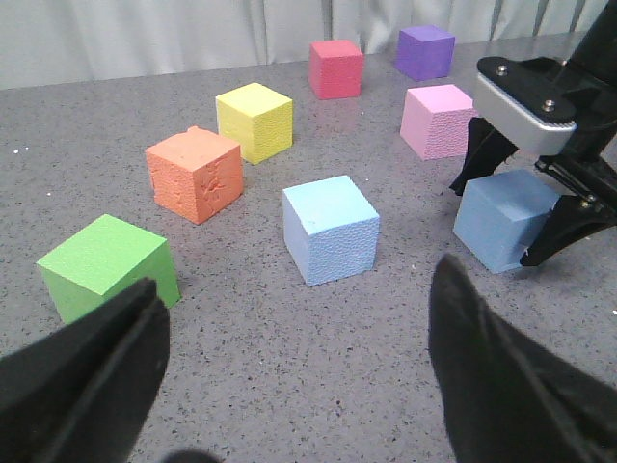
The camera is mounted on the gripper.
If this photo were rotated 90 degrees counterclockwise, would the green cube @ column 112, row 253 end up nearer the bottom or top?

bottom

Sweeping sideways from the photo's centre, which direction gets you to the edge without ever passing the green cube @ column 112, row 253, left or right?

right

